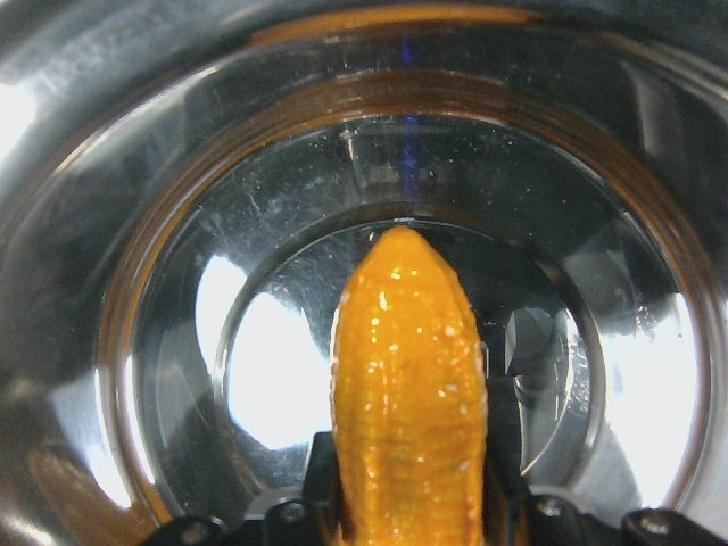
Prompt: What is the Euclidean distance from the gripper fingertips to the corn located at column 411, row 375? Round it.
Response: 0.04 m

